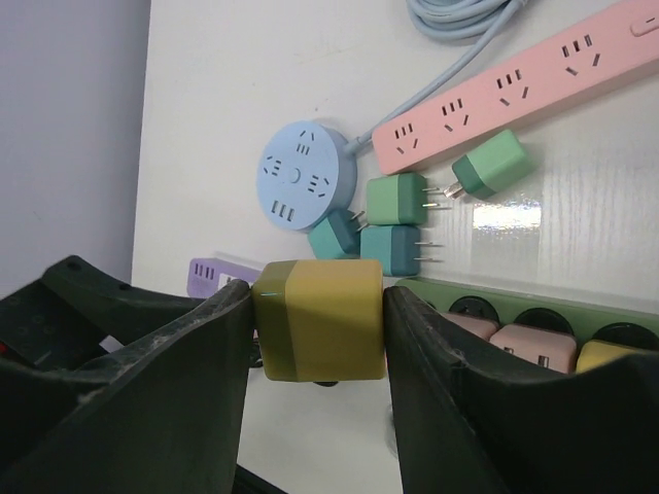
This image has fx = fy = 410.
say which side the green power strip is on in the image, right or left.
right
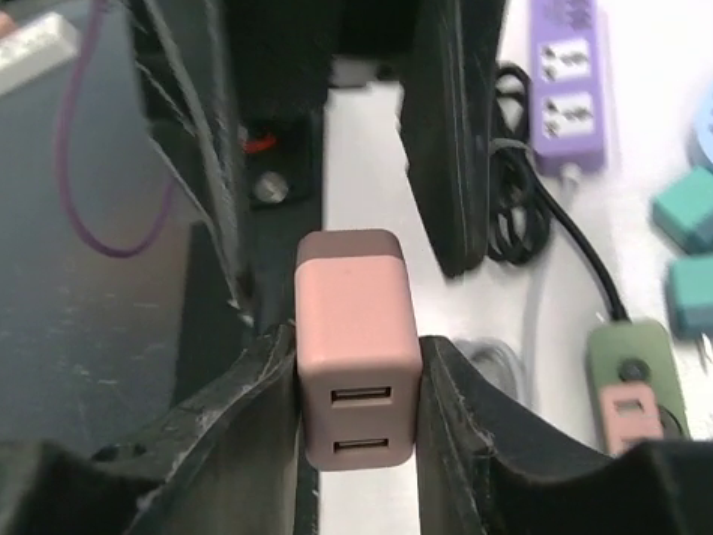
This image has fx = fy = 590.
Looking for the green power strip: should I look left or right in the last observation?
right
